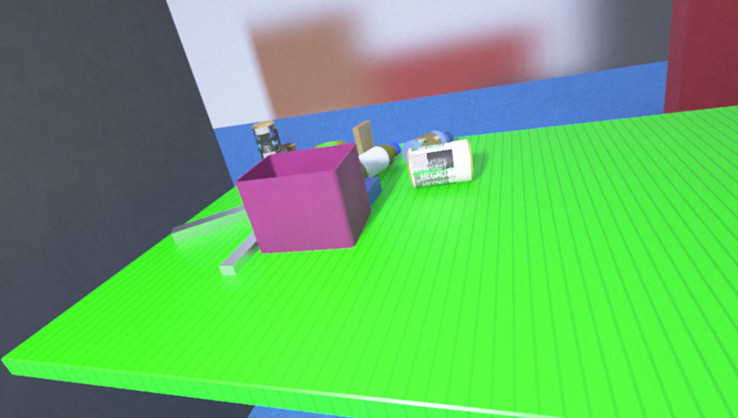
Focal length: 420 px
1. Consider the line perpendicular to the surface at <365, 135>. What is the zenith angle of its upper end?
about 90°
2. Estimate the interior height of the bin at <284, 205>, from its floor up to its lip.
about 0.12 m
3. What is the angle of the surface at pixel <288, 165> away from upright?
about 0°
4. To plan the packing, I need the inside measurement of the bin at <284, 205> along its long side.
about 0.16 m
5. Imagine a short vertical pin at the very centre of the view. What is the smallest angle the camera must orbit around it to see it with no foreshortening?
about 24°
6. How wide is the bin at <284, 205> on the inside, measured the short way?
about 0.12 m
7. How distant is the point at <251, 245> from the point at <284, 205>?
about 0.10 m
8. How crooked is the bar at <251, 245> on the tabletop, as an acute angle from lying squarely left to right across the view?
about 74°
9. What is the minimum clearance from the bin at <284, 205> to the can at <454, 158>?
about 0.09 m
